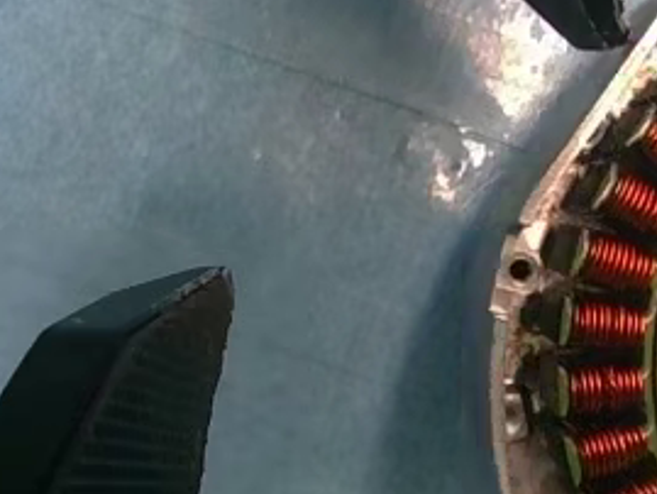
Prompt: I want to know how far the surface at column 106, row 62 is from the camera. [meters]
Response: ~0.125m

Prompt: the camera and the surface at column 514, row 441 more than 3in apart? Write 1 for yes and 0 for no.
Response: 1

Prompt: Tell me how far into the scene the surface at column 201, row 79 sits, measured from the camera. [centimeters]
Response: ~12.3cm

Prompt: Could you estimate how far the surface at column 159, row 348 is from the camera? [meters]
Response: ~0.082m

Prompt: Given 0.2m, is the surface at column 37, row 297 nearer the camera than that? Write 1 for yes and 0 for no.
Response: 1

